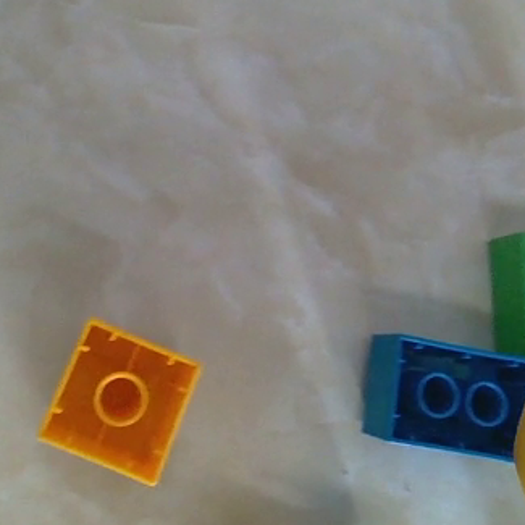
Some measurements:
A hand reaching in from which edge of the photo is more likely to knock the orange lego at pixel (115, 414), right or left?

left

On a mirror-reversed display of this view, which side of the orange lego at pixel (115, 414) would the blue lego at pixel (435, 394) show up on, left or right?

left

